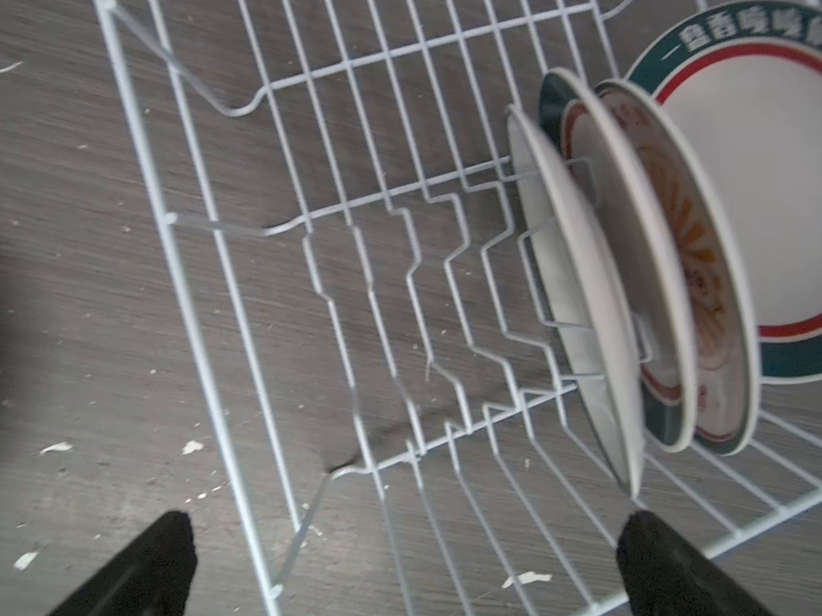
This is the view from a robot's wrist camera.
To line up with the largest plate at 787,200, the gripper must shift right.
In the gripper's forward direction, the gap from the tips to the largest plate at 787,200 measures 5in.
